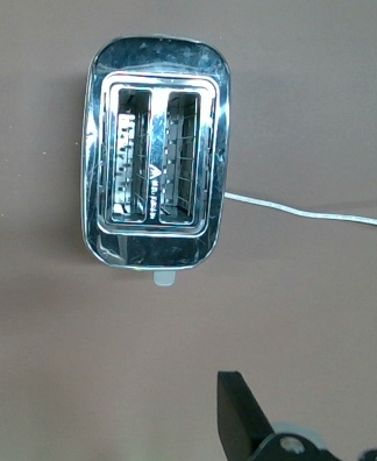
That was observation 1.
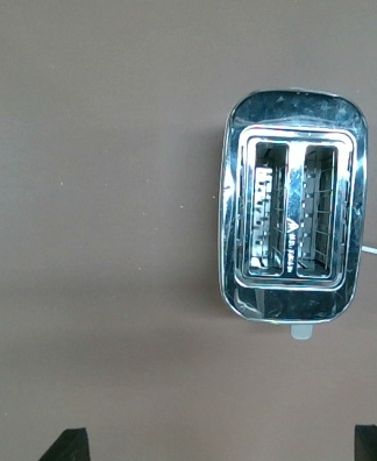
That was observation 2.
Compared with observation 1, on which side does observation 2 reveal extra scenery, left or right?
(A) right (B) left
B
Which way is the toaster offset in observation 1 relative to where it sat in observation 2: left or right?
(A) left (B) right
A
